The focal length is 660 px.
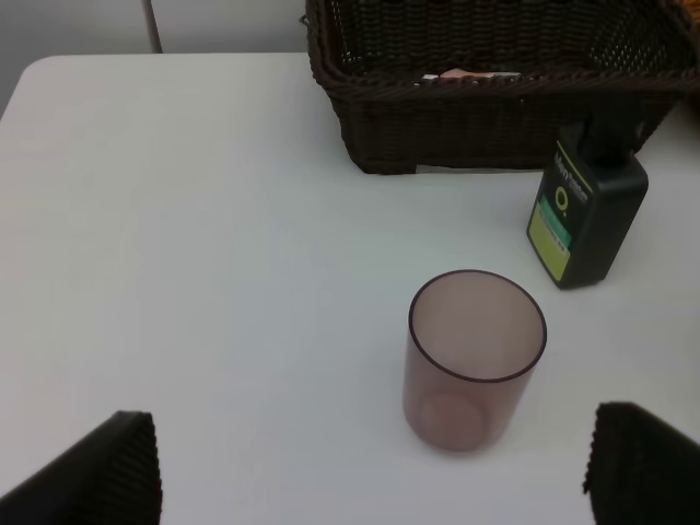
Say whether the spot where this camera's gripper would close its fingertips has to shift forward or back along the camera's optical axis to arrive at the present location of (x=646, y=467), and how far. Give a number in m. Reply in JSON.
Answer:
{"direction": "back", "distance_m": 0.022}

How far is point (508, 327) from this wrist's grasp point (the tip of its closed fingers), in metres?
0.250

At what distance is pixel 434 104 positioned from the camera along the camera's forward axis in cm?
46.8

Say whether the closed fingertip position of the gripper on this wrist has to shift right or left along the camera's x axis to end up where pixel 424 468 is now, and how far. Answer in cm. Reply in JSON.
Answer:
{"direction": "right", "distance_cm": 3.5}

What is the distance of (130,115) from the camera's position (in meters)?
0.578

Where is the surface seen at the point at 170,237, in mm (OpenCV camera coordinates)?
(-136, -21, 485)

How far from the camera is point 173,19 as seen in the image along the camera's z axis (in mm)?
639

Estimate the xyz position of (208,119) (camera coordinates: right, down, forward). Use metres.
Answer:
(-0.128, -0.128, 0.578)

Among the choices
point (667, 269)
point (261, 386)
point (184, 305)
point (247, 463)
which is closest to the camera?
point (247, 463)

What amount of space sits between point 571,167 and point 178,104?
0.349 meters

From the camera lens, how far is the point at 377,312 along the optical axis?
1.461 feet

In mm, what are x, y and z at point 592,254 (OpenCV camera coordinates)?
(153, -8, 432)

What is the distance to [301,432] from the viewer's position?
386mm

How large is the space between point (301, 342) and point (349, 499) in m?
0.106

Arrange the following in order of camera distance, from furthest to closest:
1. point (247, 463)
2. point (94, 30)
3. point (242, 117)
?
1. point (94, 30)
2. point (242, 117)
3. point (247, 463)

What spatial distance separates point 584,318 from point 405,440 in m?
0.154

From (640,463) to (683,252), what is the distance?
43.8cm

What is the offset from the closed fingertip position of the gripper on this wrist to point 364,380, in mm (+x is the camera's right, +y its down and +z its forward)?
(2, 40, 287)

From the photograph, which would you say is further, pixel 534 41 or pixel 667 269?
pixel 534 41

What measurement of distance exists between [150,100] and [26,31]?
0.526 feet

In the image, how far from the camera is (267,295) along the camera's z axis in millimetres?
452

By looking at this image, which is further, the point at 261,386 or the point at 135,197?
the point at 135,197

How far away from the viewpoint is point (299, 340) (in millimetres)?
429

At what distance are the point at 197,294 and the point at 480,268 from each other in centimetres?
19.9

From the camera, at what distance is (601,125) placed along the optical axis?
383mm

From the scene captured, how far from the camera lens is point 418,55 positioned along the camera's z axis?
2.025ft
